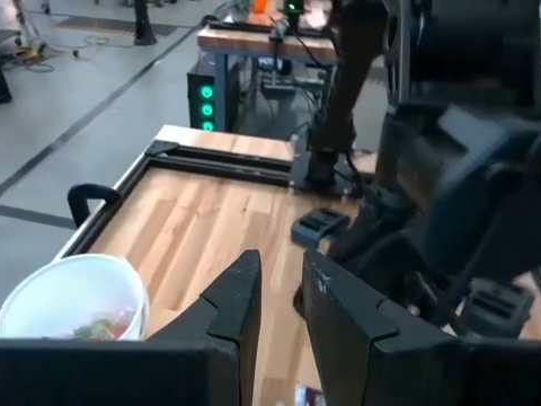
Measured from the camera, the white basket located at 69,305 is 0.432 m away.
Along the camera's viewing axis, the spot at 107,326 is 0.434 m out.
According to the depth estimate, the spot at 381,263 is 0.232 m from the camera.
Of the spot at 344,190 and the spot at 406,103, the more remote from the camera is the spot at 344,190.
